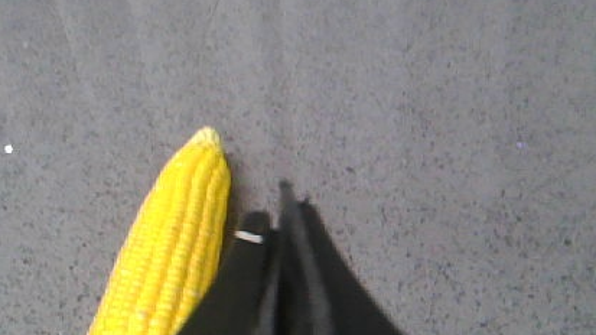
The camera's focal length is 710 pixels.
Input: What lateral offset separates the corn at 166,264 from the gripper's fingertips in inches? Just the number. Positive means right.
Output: -2.0
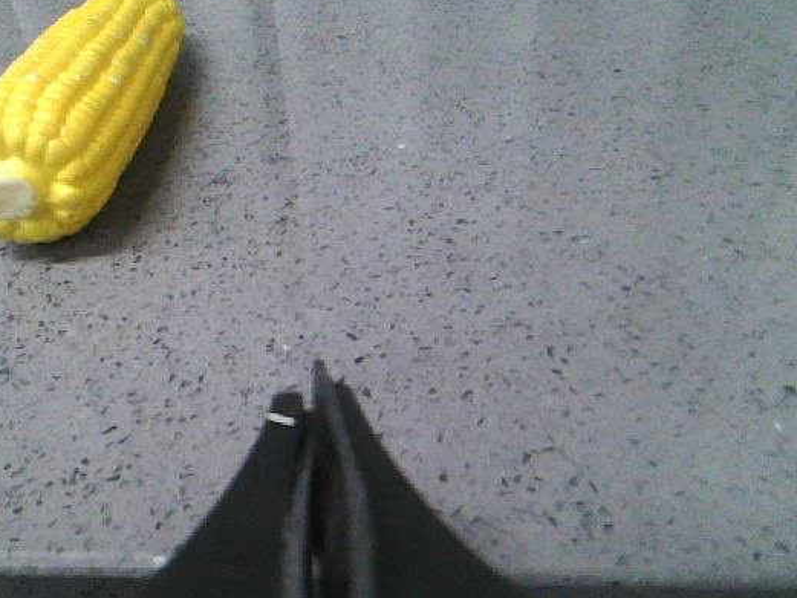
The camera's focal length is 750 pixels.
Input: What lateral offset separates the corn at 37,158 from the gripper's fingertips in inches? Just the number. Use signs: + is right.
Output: -3.1
